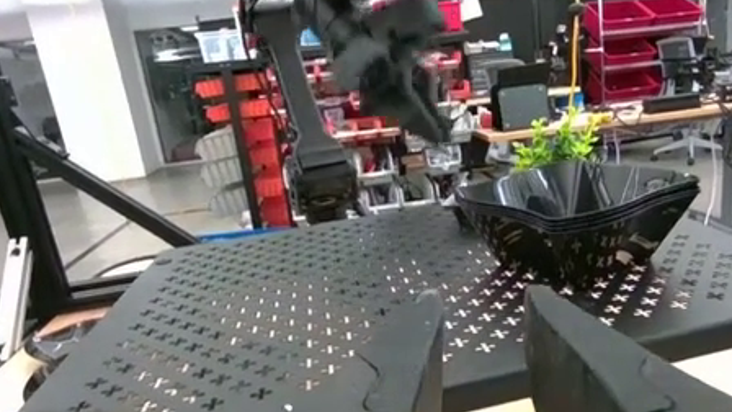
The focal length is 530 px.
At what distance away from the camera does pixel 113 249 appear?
3.525 meters

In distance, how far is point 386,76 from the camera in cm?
48.4

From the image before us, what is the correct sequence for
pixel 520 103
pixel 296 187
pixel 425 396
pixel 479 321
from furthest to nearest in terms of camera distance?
pixel 520 103 > pixel 296 187 > pixel 479 321 > pixel 425 396

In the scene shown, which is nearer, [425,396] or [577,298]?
[425,396]

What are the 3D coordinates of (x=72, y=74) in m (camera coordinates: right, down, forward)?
(-2.592, -1.170, 5.042)

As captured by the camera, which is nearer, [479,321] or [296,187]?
[479,321]

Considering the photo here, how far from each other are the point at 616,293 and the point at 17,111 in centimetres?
71.4

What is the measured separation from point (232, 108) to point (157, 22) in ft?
9.792

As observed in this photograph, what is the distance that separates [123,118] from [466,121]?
386.3cm

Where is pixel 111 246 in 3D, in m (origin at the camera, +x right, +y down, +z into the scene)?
(-1.623, 0.262, 3.604)

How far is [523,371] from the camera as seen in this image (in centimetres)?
17.4

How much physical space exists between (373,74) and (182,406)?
35.3cm

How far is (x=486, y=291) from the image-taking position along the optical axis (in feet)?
0.773

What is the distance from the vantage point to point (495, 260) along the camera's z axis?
0.877 ft

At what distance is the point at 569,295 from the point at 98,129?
18.357ft

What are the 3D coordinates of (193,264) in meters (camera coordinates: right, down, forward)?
(-0.101, 0.035, 0.327)

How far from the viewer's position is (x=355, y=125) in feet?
7.779

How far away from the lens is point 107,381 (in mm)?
207

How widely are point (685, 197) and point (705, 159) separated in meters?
4.166

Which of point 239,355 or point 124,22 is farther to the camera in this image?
point 124,22

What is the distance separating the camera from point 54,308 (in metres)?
0.725

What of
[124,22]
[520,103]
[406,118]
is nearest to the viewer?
[406,118]

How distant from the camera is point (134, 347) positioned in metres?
0.231
